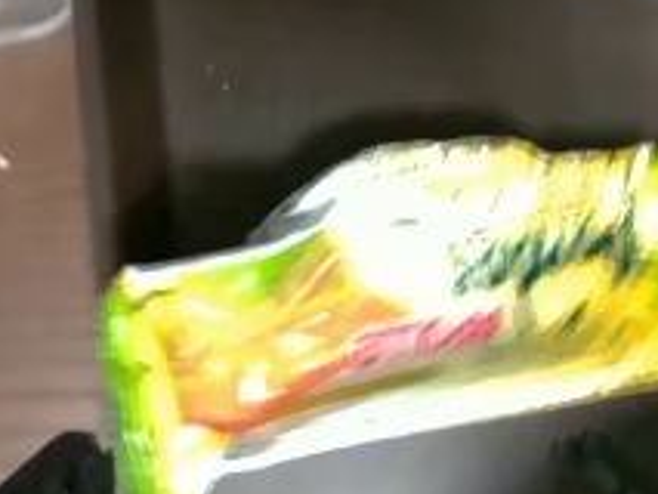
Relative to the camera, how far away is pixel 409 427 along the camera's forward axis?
216 mm

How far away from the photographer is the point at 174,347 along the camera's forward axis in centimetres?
19.8

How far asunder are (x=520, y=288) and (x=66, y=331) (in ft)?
0.31

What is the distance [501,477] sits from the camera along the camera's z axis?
0.22 metres

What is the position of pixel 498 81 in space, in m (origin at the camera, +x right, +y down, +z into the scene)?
(0.036, -0.035, 0.212)

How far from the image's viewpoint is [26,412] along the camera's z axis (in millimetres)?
218

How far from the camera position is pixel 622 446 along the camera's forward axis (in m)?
0.22

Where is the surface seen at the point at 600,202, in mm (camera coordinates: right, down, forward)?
(56, -10, 208)

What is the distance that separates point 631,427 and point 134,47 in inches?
5.26

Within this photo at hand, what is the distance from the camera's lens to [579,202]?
20.7cm

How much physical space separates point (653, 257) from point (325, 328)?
0.07 m

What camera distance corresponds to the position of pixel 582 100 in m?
0.21

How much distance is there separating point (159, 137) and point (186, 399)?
0.179 ft

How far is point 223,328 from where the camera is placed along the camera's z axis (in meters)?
0.20

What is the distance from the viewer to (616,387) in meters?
0.22

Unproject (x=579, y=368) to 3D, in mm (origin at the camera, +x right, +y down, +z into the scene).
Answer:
(51, 24, 209)

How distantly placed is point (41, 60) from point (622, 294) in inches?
5.15
